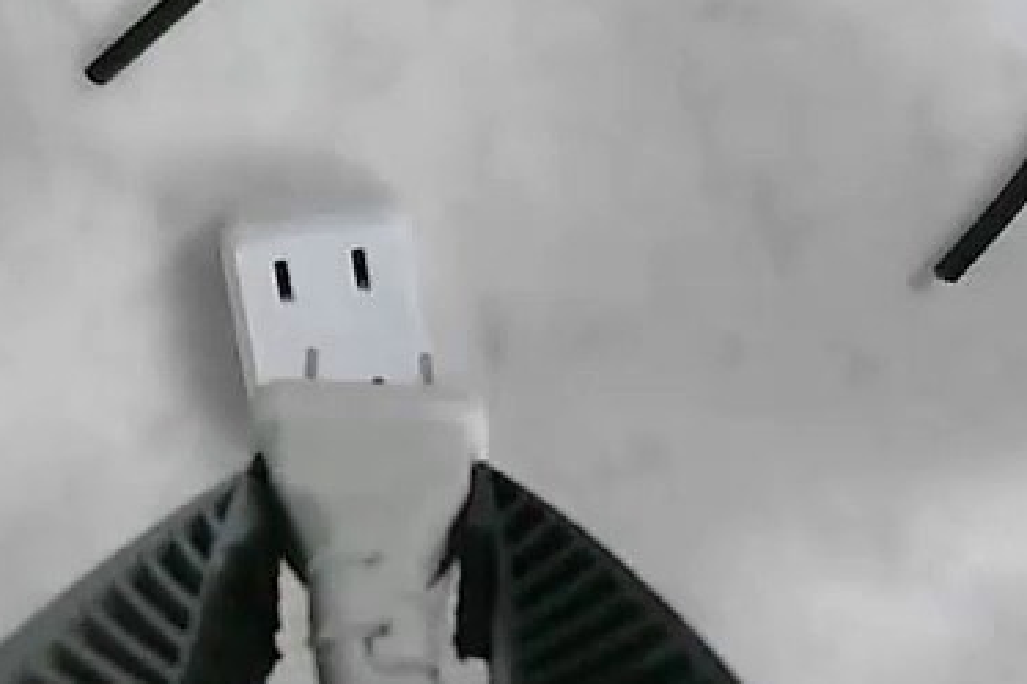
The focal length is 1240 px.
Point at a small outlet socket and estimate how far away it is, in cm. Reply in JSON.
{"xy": [319, 300], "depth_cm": 21.4}
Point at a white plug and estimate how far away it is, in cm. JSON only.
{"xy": [358, 594], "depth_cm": 11.2}
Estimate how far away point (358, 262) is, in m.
0.214
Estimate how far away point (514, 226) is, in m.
0.221
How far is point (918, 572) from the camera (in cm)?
24.2
